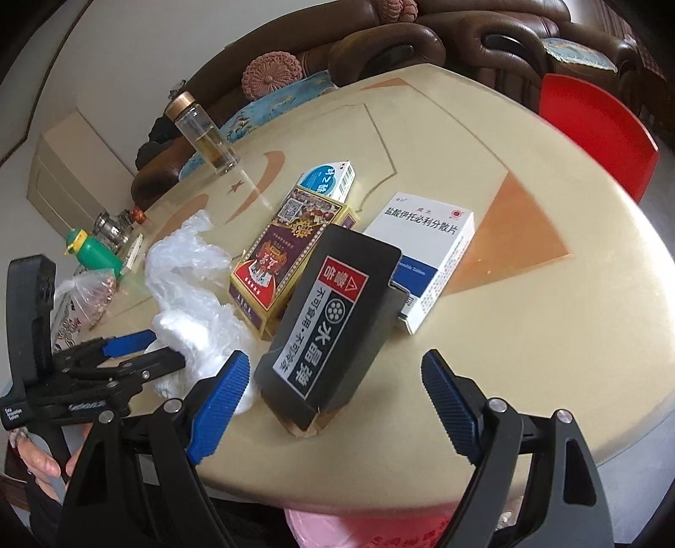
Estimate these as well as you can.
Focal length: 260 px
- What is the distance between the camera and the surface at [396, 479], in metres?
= 0.100
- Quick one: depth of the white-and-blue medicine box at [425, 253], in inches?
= 5.5
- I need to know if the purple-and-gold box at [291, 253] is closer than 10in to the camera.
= yes
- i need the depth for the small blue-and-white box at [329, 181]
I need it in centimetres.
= 22.5
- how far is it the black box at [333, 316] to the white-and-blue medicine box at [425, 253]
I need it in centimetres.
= 6.5
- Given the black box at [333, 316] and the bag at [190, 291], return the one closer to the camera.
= black box
